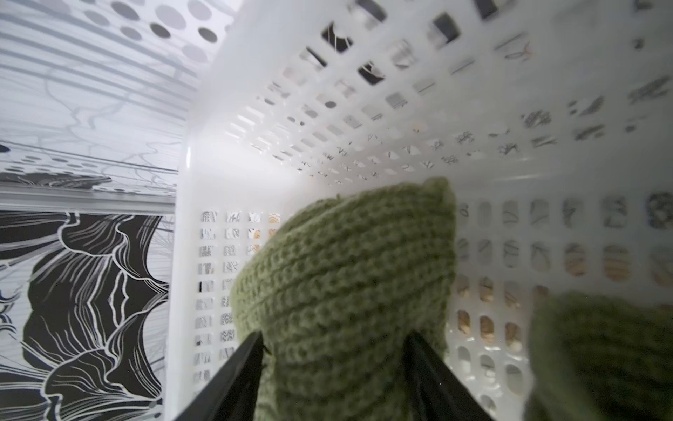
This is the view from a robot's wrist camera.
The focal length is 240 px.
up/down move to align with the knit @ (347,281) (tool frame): up 2.7 cm
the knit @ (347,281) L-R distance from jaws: right 0.4 cm
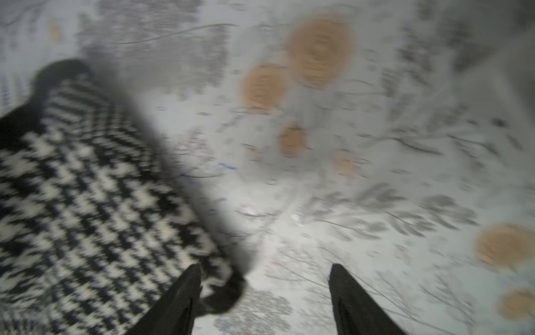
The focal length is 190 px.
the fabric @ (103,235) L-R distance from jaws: left 12.5 cm
